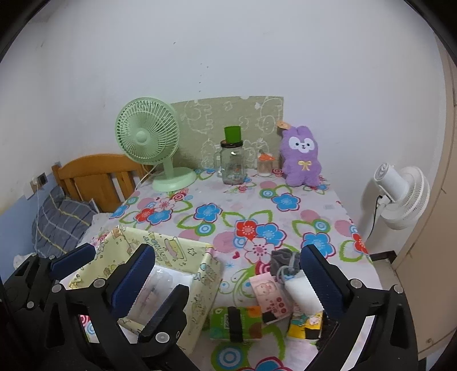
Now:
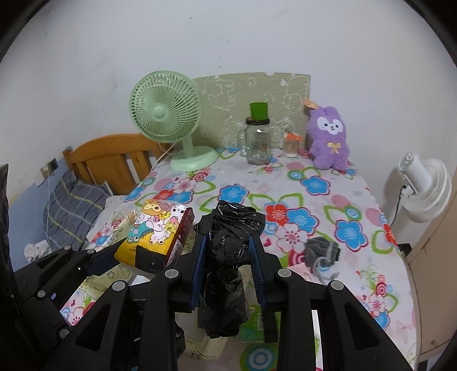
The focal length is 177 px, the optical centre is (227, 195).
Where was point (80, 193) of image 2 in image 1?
[68, 209]
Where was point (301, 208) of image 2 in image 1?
[270, 223]
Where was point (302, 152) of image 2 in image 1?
[275, 171]
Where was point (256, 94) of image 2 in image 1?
[232, 118]
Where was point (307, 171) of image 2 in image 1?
[279, 188]
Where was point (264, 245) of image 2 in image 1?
[232, 258]
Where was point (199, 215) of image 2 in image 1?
[177, 231]
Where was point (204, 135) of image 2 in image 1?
[183, 157]
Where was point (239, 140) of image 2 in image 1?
[215, 162]
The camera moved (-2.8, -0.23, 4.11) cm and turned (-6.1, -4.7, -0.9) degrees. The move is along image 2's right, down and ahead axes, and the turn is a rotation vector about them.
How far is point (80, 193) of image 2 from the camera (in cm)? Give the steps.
In image 1: (68, 209)
Lens distortion: too large to triangulate
Depth ≈ 78.8 cm
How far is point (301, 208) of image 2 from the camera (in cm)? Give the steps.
In image 1: (270, 223)
Lens distortion: too large to triangulate
Depth ≈ 36.4 cm
